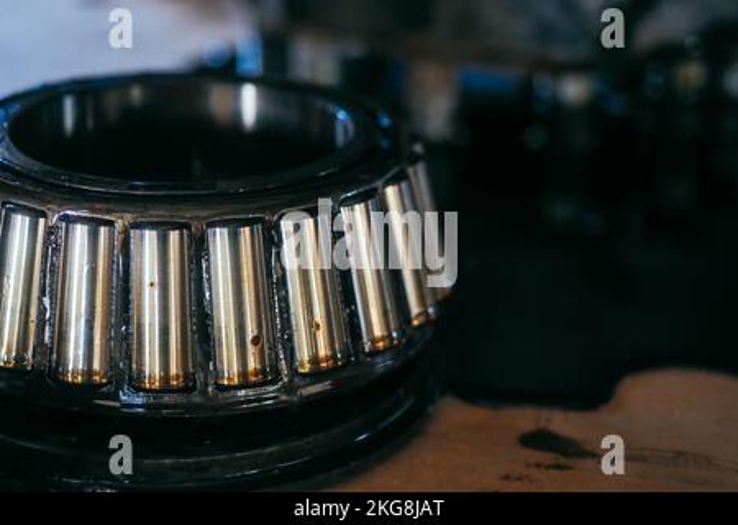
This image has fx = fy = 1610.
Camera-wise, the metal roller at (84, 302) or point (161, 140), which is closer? The metal roller at (84, 302)
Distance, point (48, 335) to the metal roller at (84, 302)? About 1.3 cm
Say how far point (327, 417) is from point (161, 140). About 9.2 cm
